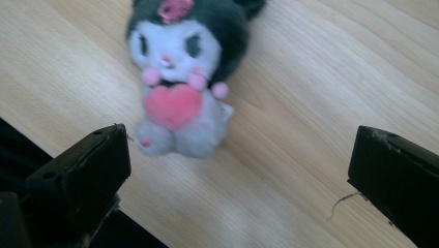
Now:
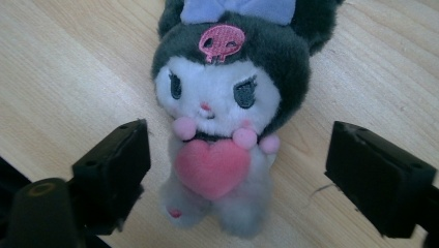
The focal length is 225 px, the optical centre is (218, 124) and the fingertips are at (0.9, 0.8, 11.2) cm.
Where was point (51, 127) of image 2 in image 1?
[46, 93]
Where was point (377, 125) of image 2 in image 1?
[316, 82]
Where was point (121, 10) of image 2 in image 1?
out of view
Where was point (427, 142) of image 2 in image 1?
[356, 95]
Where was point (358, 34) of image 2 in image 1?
[297, 7]
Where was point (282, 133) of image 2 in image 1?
[234, 87]
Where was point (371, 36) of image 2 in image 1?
[306, 8]
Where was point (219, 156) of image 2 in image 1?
[177, 95]
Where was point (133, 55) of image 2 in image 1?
[113, 30]
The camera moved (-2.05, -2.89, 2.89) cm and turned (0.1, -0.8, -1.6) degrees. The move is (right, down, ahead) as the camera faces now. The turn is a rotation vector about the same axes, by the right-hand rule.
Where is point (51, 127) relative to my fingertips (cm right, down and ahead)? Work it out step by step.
Match in image 1: (46, 93)
Lens distortion: small
With the camera's turn undone = (46, 93) rotated by (-0.1, 0.8, 1.6) degrees = (52, 89)
Shift in y = 89 − 127 = -38 px
Pixels from centre = 89 − 124 = -35 px
Depth = (focal length × move down − pixels from centre × move ahead) / shift = (225 × (-2.89) − (-35) × 2.89) / (-38) = (-650.25 − (-101.15)) / (-38) = -549.1 / (-38) = 14.5 cm
Right of the camera = (x − centre x) × depth / focal length = (51 − 218) × 14.5 / 225 = -10.8 cm
Down from the camera = (y − centre y) × depth / focal length = (127 − 124) × 14.5 / 225 = 0.2 cm
From the fingertips = (right, down, depth) − fingertips = (-10.8, 0.2, 14.5) − (0.9, 0.8, 11.2) = (-11.7, -0.6, 3.3) cm
Is that point where the fingertips would close? no
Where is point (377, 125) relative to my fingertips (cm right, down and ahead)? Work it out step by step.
Match in image 1: (316, 82)
Lens distortion: small
With the camera's turn undone = (316, 82) rotated by (-0.1, 0.8, 1.6) degrees = (321, 85)
Shift in x = 321 − 377 = -56 px
Pixels from centre = 321 − 218 = 103 px
Depth = (focal length × move right − pixels from centre × move ahead) / shift = (225 × (-2.05) − 103 × 2.89) / (-56) = (-461.25 − 297.67) / (-56) = -758.92 / (-56) = 13.6 cm
Right of the camera = (x − centre x) × depth / focal length = (377 − 218) × 13.6 / 225 = 9.6 cm
Down from the camera = (y − centre y) × depth / focal length = (125 − 124) × 13.6 / 225 = 0.1 cm
From the fingertips = (right, down, depth) − fingertips = (9.6, 0.1, 13.6) − (0.9, 0.8, 11.2) = (8.7, -0.7, 2.4) cm
Is that point where the fingertips would close? no
